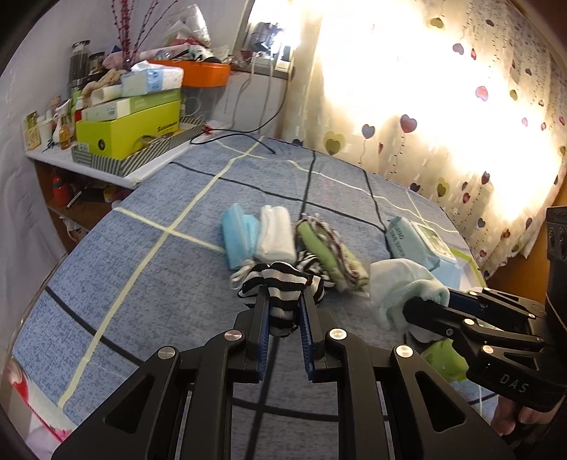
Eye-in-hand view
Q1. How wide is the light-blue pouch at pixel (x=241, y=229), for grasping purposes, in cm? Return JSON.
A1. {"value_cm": 4.3}

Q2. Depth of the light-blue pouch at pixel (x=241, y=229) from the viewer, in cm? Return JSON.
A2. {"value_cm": 24.8}

